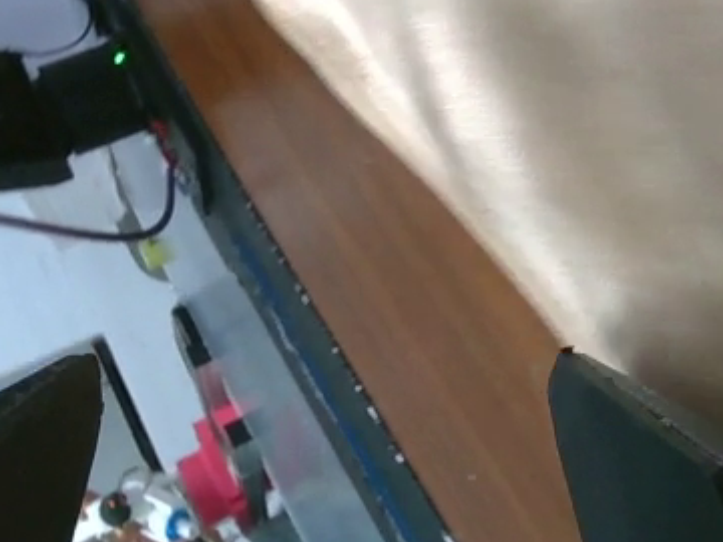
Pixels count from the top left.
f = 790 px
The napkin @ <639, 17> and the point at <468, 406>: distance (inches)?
around 6.4 inches
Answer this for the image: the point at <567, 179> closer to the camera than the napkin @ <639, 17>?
no
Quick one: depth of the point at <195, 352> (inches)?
around 36.7 inches
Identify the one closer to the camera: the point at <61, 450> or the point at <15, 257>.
the point at <61, 450>
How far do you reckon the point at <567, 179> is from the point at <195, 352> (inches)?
around 32.5 inches
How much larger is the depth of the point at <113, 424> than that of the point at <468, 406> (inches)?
around 92.9 inches
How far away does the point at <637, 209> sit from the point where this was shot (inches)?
around 5.4 inches
